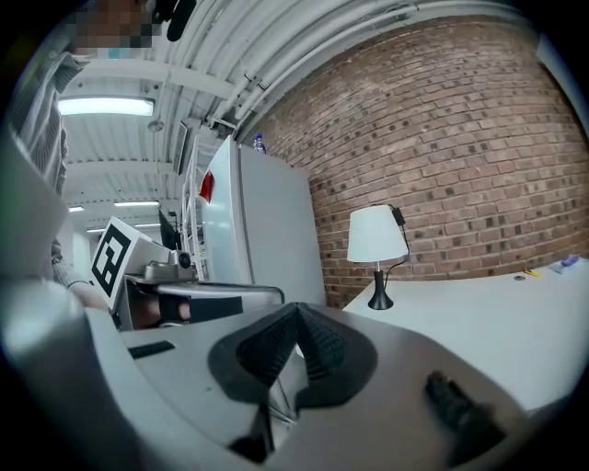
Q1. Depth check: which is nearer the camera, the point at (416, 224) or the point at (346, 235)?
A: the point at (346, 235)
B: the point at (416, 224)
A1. B

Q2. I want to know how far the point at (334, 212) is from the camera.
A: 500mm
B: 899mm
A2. B

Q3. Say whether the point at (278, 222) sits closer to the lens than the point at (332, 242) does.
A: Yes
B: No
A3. A

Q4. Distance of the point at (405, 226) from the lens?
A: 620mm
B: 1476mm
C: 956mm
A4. A

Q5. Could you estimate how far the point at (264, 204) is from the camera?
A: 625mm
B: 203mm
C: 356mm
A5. A

